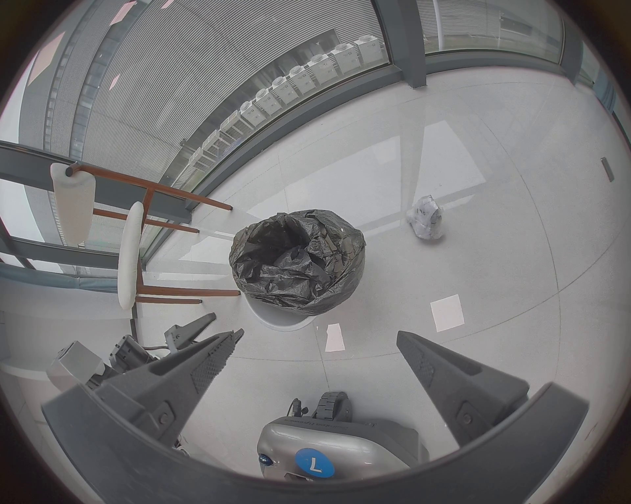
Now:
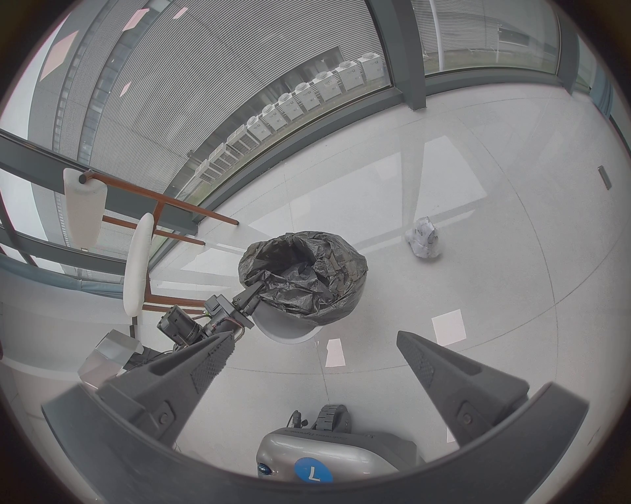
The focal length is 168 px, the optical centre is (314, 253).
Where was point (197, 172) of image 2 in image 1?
[190, 161]
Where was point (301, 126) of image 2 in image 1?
[295, 105]
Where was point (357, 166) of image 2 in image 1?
[354, 145]
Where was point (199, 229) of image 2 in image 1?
[193, 217]
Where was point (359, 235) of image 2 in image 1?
[358, 217]
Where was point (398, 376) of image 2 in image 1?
[399, 362]
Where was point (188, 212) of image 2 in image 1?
[180, 199]
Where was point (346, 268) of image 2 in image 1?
[343, 246]
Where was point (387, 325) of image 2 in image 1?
[388, 310]
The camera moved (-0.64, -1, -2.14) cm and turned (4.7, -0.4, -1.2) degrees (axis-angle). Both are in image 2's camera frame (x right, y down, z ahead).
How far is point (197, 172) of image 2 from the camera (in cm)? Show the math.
Same point in image 1: (190, 161)
Lens distortion: too large to triangulate
Depth by eye ≈ 76.3 cm
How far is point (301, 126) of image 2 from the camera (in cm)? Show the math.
Same point in image 1: (295, 105)
Lens distortion: too large to triangulate
Depth by eye ≈ 66.0 cm
